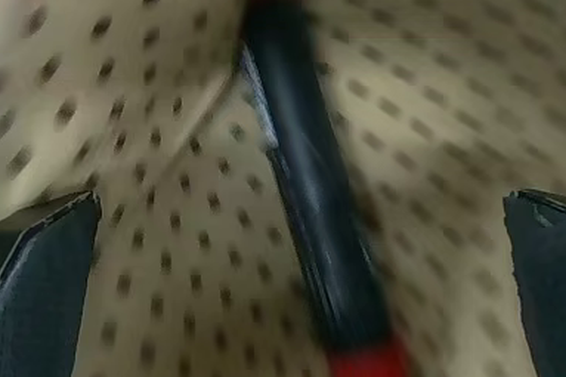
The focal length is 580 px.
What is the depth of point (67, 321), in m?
0.08
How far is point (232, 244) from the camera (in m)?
0.13
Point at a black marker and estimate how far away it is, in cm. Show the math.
Location: (305, 207)
Endpoints: (294, 242), (357, 224)
Size in the image = √((357 − 294)² + (242 − 224)²) = 66 px
Actual size ≈ 1.4 cm
Depth = focal length × actual size / size in the image = 580 × 1.4 / 66 = 12.3 cm
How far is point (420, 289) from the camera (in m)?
0.13
